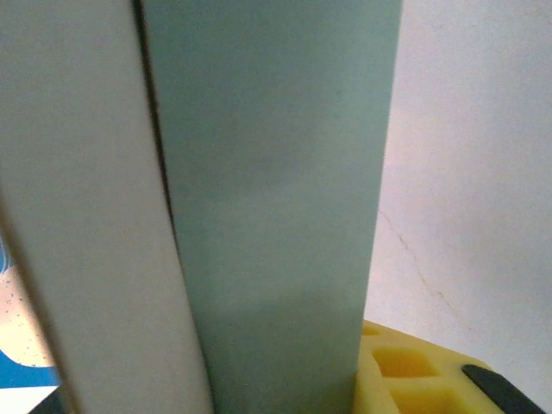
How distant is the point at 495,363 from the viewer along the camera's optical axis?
0.667ft

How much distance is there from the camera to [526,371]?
0.19 m

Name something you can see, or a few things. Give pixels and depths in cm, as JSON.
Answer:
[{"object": "card", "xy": [277, 172], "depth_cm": 5.3}]

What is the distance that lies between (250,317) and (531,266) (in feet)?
0.65

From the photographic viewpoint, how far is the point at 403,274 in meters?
0.29

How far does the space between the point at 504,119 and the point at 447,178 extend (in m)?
0.06

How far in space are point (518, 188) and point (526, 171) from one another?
0.01 m

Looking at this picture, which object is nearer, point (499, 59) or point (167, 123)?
point (167, 123)

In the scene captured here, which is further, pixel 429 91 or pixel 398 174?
pixel 398 174

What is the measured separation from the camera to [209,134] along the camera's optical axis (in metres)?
0.05

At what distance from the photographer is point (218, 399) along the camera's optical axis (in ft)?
0.22

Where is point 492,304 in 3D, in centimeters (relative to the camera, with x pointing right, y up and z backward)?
(13.5, -6.1, -21.0)

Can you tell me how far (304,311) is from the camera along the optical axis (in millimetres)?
62

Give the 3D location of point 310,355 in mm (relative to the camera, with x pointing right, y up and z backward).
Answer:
(7, -28, -64)

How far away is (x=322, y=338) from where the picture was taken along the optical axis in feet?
0.21

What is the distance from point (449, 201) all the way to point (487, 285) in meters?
0.07

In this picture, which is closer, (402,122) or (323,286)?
(323,286)

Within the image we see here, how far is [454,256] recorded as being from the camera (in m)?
0.24
